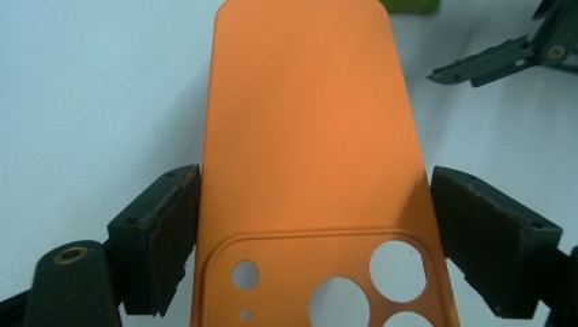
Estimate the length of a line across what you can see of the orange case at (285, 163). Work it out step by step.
Actual size ≈ 6.2 cm
Opposite edges: (203, 163), (423, 163)
Size in pixels = 423 - 203 = 220 px
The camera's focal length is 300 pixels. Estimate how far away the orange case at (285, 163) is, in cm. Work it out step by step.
Distance from the camera = focal length * actual size / size in pixels = 300 * 6.2 / 220 = 8.5 cm
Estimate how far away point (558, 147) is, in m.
0.190
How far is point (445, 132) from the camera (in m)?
0.188
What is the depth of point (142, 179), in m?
0.164
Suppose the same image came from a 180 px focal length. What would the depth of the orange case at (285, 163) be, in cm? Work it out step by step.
Distance from the camera = focal length * actual size / size in pixels = 180 * 6.2 / 220 = 5.1 cm
